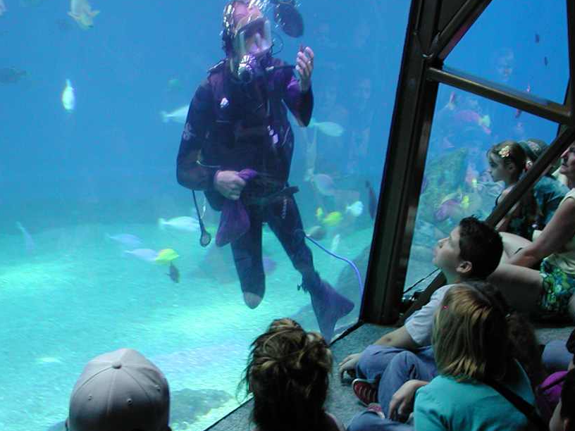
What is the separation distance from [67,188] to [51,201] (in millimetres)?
3963

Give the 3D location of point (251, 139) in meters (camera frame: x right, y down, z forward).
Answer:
(-0.19, -0.42, 2.77)

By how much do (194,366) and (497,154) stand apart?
2562mm

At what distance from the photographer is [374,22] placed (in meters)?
6.73

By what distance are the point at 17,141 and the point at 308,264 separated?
32910mm

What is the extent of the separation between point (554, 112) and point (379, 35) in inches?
170

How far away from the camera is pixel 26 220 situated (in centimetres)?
1416

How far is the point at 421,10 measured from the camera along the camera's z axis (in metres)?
2.70

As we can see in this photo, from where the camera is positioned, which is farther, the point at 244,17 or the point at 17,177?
the point at 17,177

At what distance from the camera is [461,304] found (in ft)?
4.46

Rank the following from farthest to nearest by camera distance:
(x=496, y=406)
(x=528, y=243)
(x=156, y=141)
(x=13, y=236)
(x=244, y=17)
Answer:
(x=156, y=141) → (x=13, y=236) → (x=528, y=243) → (x=244, y=17) → (x=496, y=406)

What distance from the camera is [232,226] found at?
2930mm

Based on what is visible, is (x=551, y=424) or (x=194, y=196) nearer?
(x=551, y=424)

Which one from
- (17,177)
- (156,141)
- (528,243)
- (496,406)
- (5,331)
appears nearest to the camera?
(496,406)

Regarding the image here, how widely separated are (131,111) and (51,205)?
2483cm

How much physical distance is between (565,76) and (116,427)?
643 centimetres

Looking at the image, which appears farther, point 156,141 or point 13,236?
point 156,141

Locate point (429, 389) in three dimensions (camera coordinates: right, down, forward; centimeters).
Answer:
(38, 46, 130)

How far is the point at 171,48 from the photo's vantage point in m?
29.2

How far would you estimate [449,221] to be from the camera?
6.01 m

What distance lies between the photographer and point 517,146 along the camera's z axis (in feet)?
11.2

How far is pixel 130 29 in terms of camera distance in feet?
111

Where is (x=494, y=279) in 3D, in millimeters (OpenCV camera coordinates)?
(1220, 377, 2848)
